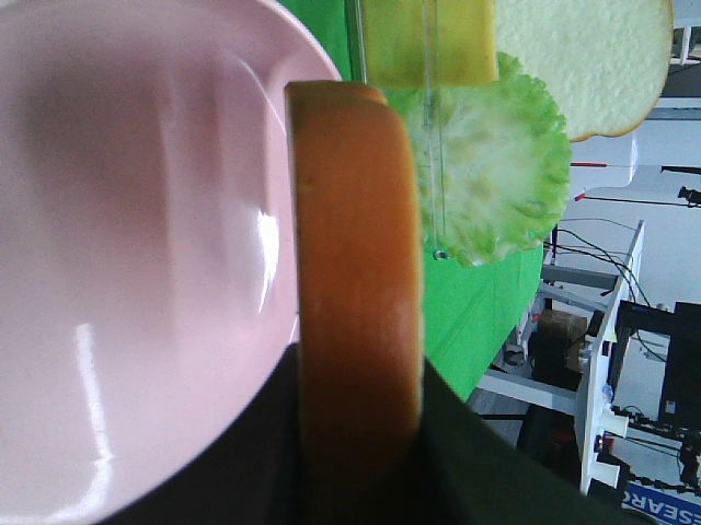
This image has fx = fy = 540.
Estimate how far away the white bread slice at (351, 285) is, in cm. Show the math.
True size ~ 1.8 cm
Endpoints: (299, 288), (422, 283)
Size in pixels = sqrt((422 - 299)**2 + (288 - 283)**2) = 123 px
Depth = focal length * true size / size in pixels = 540 * 1.8 / 123 = 7.9 cm
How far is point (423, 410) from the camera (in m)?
0.087
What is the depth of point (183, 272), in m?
0.200
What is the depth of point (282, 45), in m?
0.200
